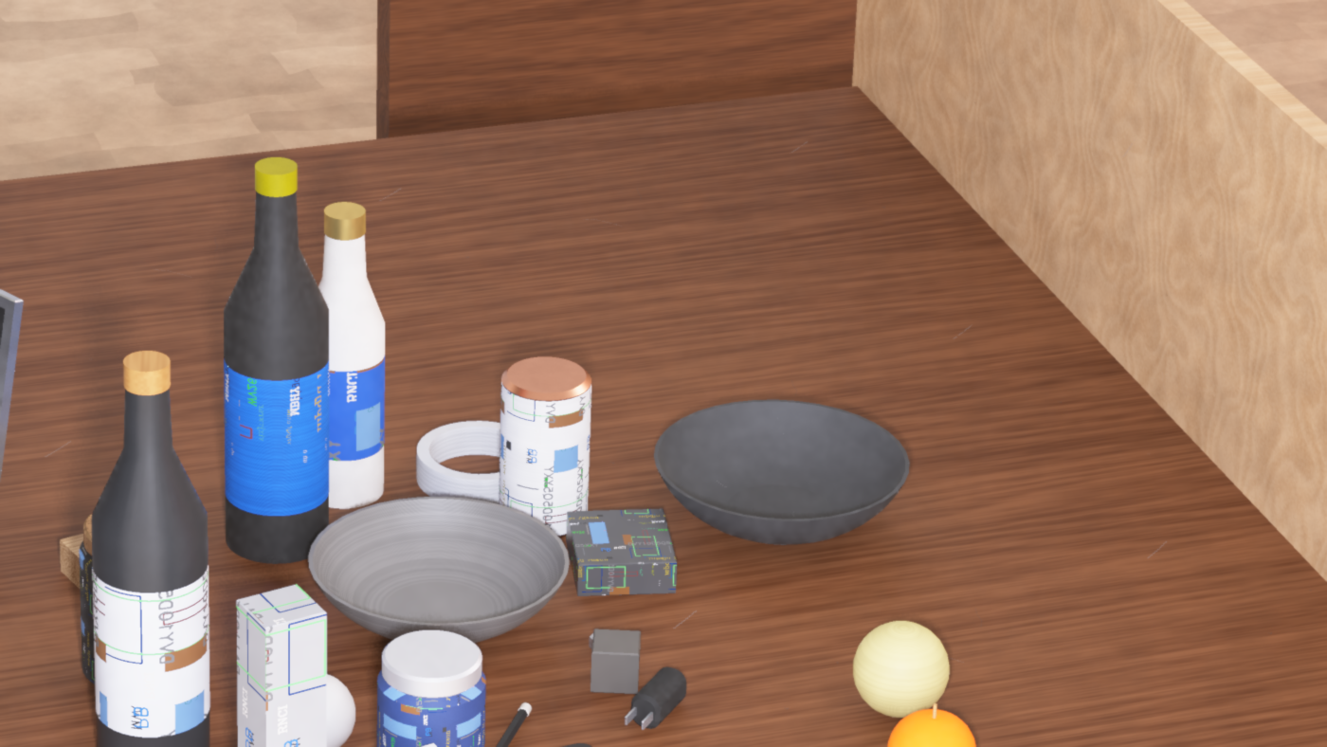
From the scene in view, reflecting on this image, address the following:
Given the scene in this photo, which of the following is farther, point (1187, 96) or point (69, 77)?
point (69, 77)

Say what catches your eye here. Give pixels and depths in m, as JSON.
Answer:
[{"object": "bowl", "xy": [781, 469], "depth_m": 3.462}, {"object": "can", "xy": [545, 439], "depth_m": 3.326}]

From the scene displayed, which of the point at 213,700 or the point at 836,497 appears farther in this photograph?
the point at 836,497

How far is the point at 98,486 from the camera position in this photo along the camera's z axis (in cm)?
341.7

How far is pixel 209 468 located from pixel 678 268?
0.515m

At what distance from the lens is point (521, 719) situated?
123.32 inches

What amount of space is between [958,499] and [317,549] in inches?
20.00

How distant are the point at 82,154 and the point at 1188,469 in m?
2.211

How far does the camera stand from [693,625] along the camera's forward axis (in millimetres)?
3266

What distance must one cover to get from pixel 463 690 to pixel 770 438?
1.902 feet

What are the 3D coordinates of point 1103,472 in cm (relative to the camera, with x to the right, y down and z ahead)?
(33.7, 7.6, 349.4)

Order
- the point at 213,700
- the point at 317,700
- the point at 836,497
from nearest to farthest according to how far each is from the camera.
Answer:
the point at 317,700
the point at 213,700
the point at 836,497

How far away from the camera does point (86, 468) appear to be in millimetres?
3441

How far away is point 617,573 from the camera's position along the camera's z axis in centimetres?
329.1

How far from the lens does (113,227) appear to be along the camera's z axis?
12.519 ft

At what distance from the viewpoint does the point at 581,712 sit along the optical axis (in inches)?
124.19

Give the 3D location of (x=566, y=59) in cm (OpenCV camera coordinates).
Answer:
(-9.5, -30.9, 448.2)

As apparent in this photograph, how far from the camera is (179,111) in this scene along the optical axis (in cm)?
552.0
